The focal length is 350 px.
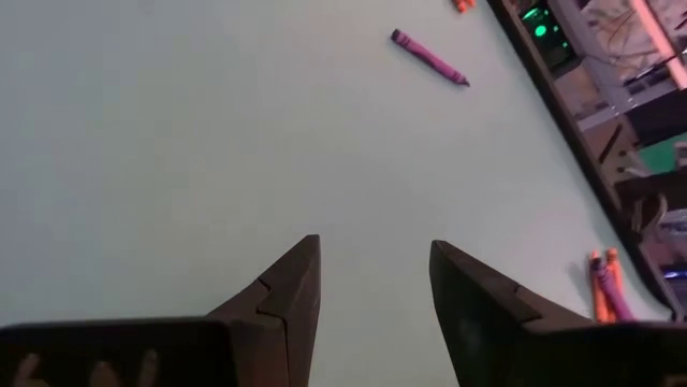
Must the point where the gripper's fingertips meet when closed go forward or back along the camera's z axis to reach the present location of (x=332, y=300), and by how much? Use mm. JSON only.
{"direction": "forward", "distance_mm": 53}

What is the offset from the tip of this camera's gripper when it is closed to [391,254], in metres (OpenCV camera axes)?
(0.012, 0.014, 0.085)

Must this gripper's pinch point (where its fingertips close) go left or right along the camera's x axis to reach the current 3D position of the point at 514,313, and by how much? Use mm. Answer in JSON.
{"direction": "right", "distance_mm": 20}

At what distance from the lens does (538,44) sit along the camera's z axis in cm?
231.9

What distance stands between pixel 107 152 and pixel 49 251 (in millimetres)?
39

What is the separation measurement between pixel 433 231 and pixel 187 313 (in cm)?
15.0

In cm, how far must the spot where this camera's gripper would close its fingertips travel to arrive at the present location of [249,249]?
6.5

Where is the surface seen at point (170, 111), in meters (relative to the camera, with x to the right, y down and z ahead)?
(-0.076, -0.035, 0.146)

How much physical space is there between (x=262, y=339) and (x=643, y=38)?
2.98m

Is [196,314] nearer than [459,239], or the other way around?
[196,314]

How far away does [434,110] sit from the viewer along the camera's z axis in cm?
27.5

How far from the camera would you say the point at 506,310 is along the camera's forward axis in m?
0.07

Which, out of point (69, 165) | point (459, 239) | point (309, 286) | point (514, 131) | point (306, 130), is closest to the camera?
point (309, 286)

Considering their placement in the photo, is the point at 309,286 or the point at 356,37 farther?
the point at 356,37

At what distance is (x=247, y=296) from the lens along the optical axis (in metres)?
0.07

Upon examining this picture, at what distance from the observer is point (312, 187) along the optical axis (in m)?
0.18

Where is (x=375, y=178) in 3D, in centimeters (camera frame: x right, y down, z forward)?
(1.5, -1.0, 20.7)

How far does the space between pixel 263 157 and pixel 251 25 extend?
0.08m

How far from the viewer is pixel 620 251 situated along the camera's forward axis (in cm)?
41.1

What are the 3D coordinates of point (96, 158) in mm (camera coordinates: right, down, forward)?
(-91, -13, 123)

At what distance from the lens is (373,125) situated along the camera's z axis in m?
0.22

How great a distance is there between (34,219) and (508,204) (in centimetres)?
29.8

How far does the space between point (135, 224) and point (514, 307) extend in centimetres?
12.3

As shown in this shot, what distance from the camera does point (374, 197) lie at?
0.20 metres

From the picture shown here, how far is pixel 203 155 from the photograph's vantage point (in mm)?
148

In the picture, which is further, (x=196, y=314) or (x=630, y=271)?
(x=630, y=271)

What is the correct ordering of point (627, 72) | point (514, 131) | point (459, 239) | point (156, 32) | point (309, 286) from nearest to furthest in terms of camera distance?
point (309, 286) → point (156, 32) → point (459, 239) → point (514, 131) → point (627, 72)
